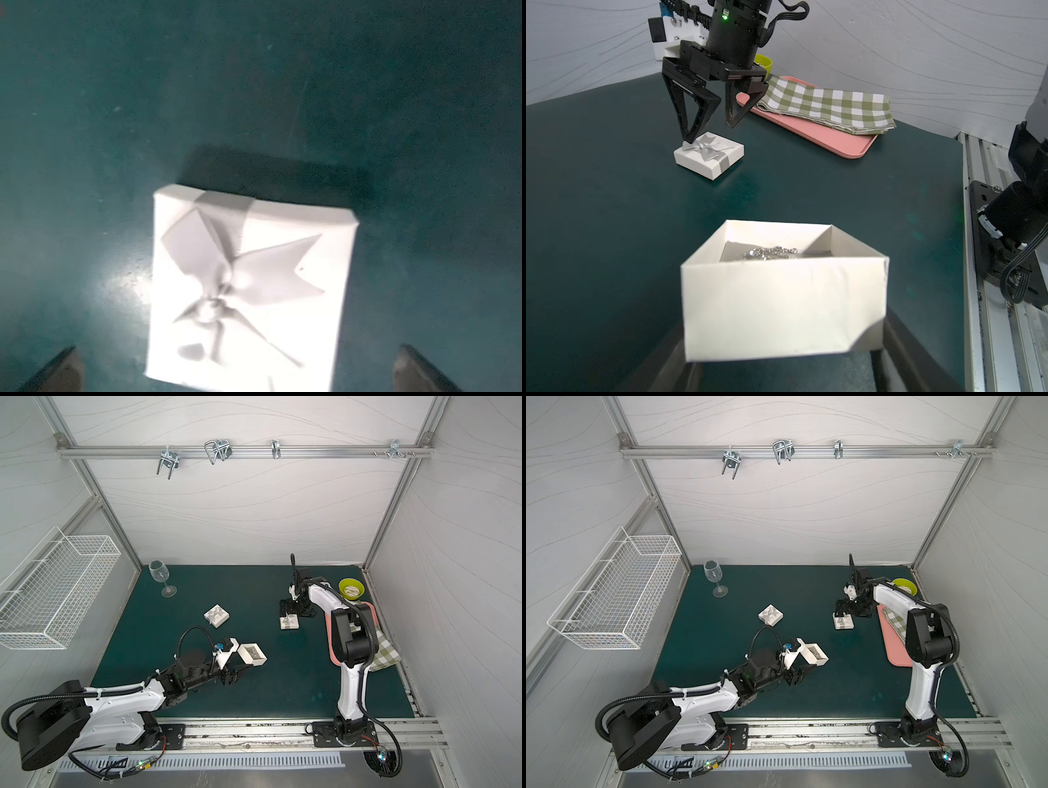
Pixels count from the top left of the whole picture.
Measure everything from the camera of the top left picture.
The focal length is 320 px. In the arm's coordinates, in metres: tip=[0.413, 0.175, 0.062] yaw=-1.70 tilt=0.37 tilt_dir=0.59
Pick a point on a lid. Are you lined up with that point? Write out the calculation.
Lid: pixel (249, 302)
Spot straight below the gripper: (248, 324)
Gap right in the image ~ 0.000 m
Gap up in the image ~ 0.008 m
Image right, in the arm's axes = (cos(yaw), sin(yaw)) = (cos(-1.70), sin(-1.70)) = (-0.129, -0.992)
Image up, in the arm's axes = (-sin(yaw), cos(yaw)) = (0.992, -0.129)
Move = gap right * image right + gap up * image up = 0.000 * (-0.129, -0.992) + 0.008 * (0.992, -0.129) = (0.008, -0.001) m
New position = tip + move = (0.413, 0.175) + (0.008, -0.001) = (0.421, 0.174) m
Distance to move = sqrt(0.008**2 + (-0.001)**2) = 0.008 m
Lined up (within 0.02 m)? 0.008 < 0.02, so yes
